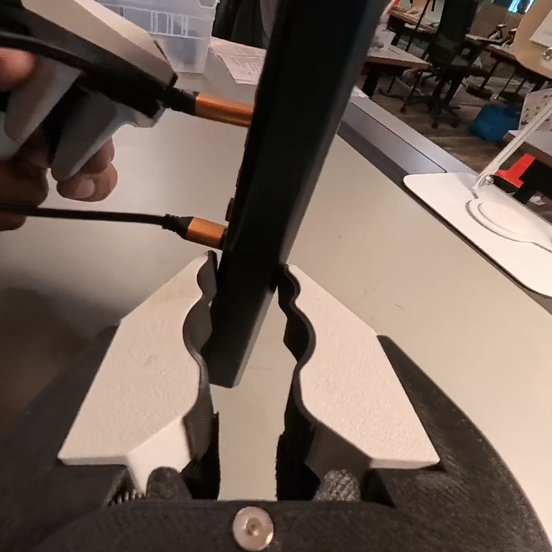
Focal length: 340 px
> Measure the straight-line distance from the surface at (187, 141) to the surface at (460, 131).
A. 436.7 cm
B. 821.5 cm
A
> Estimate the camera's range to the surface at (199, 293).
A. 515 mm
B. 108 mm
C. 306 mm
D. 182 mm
B
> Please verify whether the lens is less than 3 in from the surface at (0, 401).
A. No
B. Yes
A
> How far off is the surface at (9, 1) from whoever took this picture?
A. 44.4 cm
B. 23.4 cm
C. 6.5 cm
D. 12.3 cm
D
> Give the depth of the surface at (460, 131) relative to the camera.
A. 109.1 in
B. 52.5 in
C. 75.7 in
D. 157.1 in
D
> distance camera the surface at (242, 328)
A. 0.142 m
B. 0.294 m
A
